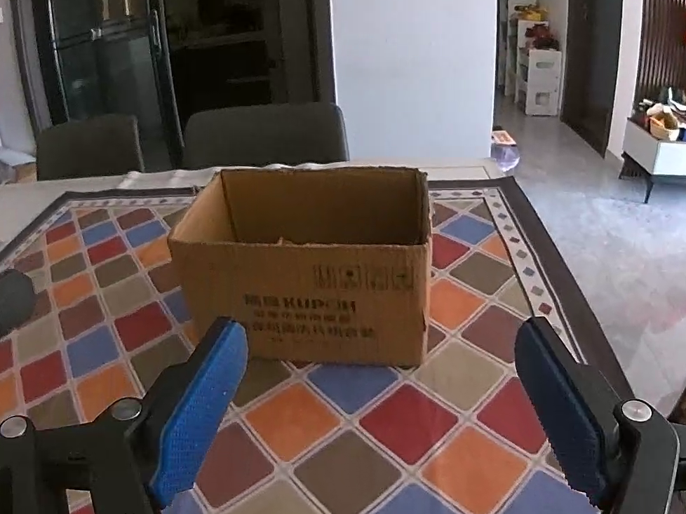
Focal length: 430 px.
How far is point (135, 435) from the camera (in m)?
0.068
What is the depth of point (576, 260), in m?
1.773
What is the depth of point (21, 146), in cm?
165.7
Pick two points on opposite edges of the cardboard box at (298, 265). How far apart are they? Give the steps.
Physical span ≈ 20.4 cm
Edge pixels: (294, 359), (303, 169)
Apparent span = √((303 − 294)² + (359 − 169)²) = 190 px
